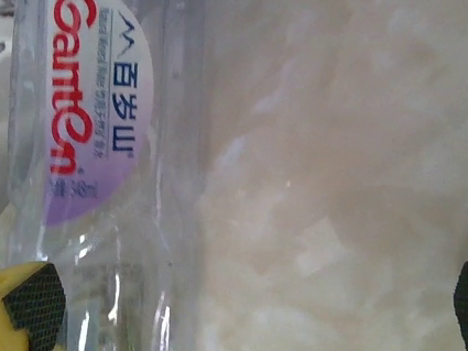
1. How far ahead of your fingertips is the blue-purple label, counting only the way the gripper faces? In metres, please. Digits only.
0.048
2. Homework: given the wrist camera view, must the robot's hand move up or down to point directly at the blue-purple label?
up
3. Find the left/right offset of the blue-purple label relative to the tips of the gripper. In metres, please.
left by 0.042
